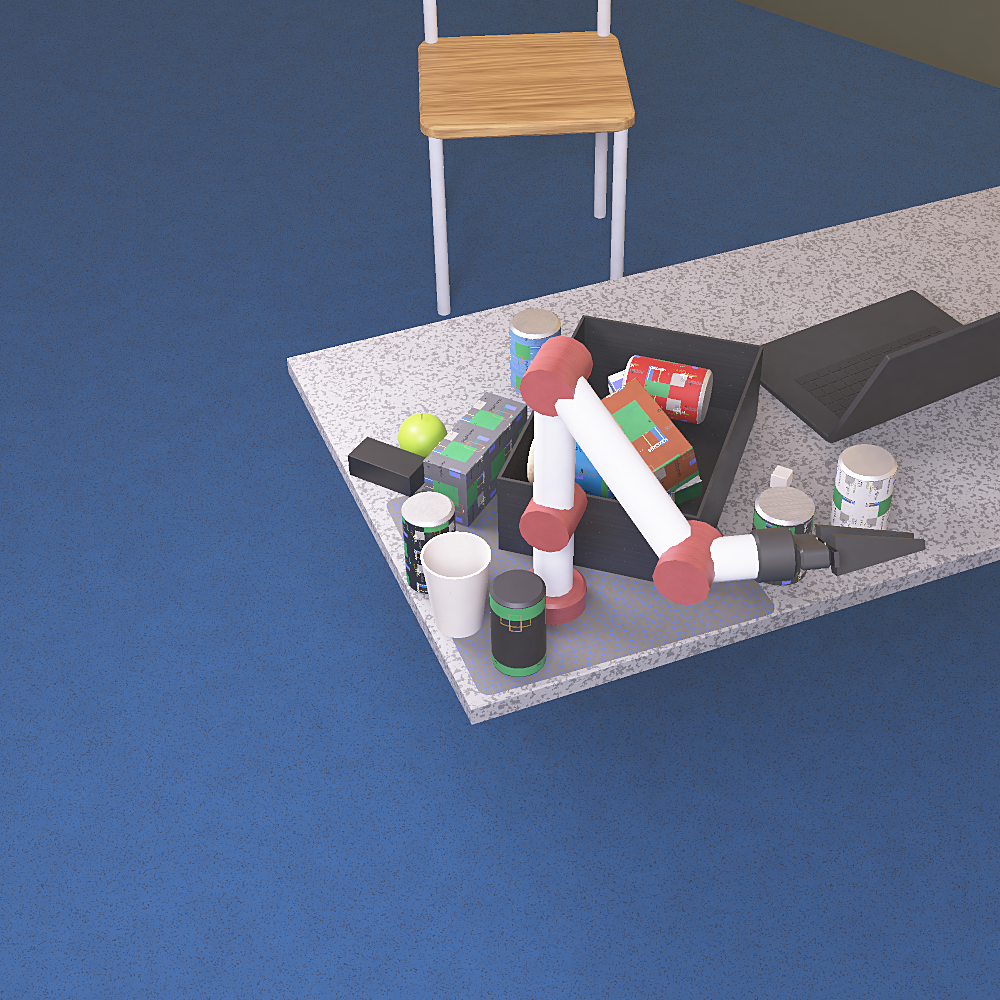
The camera sees the box at (x=387, y=466) at a depth of 2.27 meters.
The photo places the can at (x=518, y=622) at a depth of 1.95 meters.
Of point (x=403, y=440) and point (x=406, y=605), the one in front from the camera's view is point (x=403, y=440).
The depth of point (x=532, y=468) is 2.14 meters.
Of the block at (x=781, y=477) and point (x=85, y=468), the lower depth value goes to the block at (x=781, y=477).
The block at (x=781, y=477) and the can at (x=518, y=622) are 0.50 meters apart.
